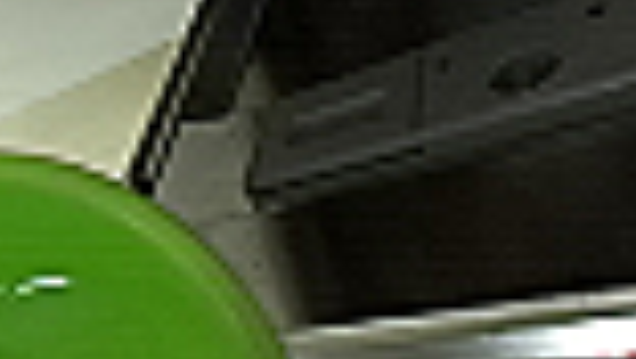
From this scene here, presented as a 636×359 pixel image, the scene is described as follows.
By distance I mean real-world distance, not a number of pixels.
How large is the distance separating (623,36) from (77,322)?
0.296 meters

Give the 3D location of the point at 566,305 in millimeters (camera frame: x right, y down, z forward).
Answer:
(85, 44, 280)

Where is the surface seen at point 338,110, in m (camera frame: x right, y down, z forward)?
(0.011, -0.041, 0.446)

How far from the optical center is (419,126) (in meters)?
0.395

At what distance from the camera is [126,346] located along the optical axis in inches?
7.07

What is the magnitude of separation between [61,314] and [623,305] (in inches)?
7.36

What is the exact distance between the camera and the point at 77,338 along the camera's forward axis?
18.5 cm

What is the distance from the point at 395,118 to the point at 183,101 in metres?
0.260

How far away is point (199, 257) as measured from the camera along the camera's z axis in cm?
15.6

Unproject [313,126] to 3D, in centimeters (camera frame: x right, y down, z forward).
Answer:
(-0.4, -3.2, 44.8)

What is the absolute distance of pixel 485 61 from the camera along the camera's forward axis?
408 mm

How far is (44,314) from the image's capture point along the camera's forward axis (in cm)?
19.0

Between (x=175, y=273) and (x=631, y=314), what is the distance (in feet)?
0.570

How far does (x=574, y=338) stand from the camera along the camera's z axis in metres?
0.276

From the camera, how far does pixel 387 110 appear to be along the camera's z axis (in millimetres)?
420

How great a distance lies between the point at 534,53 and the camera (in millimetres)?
394
